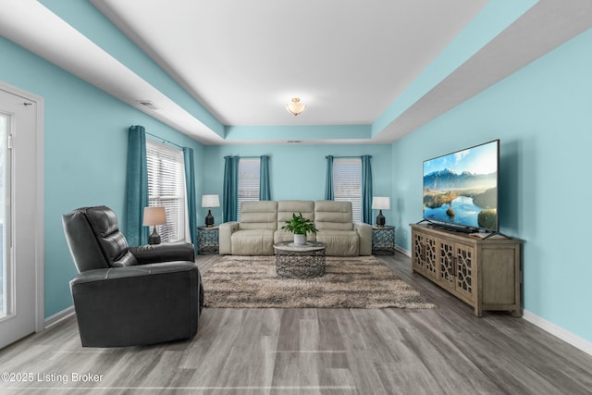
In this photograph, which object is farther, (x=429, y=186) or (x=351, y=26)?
(x=429, y=186)

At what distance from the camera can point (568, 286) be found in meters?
2.23

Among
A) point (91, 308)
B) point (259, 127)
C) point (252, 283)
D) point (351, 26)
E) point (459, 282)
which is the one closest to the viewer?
point (91, 308)

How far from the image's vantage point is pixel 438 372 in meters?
1.85

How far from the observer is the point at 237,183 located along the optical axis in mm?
6453

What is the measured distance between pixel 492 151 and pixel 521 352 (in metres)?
1.74

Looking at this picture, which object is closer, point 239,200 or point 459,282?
point 459,282

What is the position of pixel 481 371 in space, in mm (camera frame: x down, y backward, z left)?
(1140, -1855, -1215)

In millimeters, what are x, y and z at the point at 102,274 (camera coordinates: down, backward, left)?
(549, -2023, 1385)

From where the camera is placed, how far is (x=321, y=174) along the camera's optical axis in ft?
21.4

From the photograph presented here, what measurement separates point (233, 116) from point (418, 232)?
146 inches

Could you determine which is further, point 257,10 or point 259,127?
point 259,127

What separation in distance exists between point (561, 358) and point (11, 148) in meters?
4.35

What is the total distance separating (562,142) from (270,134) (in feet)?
15.1

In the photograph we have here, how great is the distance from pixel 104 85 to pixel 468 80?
3.82m

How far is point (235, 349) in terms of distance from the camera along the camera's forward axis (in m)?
2.13

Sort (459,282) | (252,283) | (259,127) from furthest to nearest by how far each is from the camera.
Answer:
(259,127) → (252,283) → (459,282)

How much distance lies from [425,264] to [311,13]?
3.24 meters

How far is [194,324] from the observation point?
2.19 metres

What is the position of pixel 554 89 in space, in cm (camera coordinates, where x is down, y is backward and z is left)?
(-90, -235, -215)

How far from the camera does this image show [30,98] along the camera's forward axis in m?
2.33

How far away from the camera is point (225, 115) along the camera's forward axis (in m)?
5.18

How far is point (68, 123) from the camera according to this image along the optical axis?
274cm
